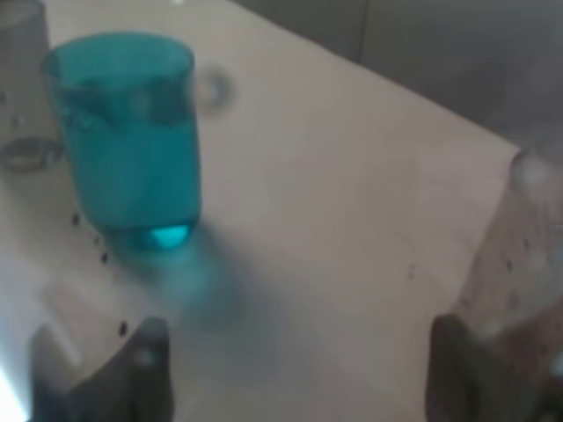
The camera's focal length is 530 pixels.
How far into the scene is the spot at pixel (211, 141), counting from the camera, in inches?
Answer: Its depth is about 15.1 inches.
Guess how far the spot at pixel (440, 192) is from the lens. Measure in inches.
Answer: The depth is 13.7 inches.
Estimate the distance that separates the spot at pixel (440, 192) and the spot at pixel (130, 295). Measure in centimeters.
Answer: I get 20.1 centimeters.
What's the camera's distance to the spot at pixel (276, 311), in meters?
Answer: Close to 0.275 meters.
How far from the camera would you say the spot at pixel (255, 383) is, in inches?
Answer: I'd say 9.7 inches.
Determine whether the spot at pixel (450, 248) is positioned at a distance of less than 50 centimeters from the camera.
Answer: yes
